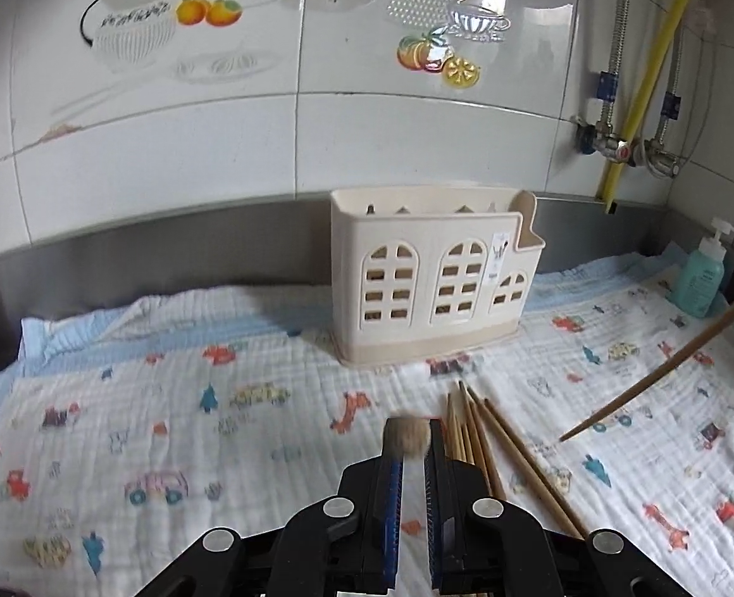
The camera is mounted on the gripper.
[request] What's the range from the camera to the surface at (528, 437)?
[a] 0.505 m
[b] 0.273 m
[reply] [b]
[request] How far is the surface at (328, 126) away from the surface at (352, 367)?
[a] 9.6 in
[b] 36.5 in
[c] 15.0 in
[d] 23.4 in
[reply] [a]
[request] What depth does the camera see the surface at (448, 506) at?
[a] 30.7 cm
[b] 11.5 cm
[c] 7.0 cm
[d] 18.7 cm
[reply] [c]
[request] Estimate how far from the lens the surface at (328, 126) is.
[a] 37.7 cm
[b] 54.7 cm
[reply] [a]
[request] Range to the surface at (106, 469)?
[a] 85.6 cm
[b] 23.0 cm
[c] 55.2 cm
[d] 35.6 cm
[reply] [b]
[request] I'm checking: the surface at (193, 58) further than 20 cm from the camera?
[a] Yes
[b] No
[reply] [a]
